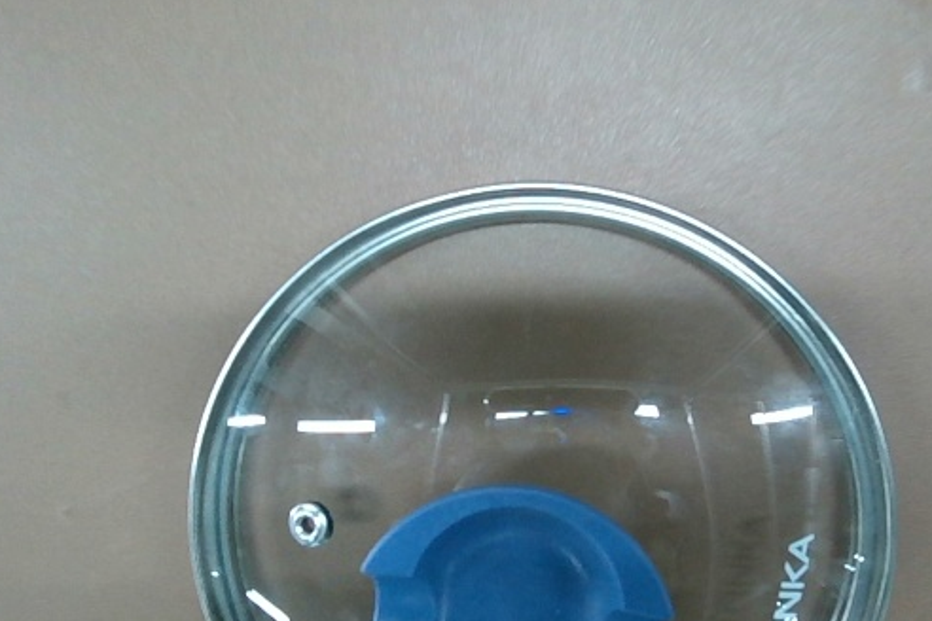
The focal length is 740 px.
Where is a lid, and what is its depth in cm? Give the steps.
Pixel: (576, 343)
Edges: (204, 426), (891, 489)
Size in pixels = √((891 − 204)² + (489 − 426)²) = 690 px
Real size ≈ 17.1 cm
Distance = focal length × real size / size in pixels = 740 × 17.1 / 690 = 18.3 cm
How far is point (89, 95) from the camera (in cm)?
17.4
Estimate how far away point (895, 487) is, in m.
0.183
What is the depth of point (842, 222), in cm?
17.2
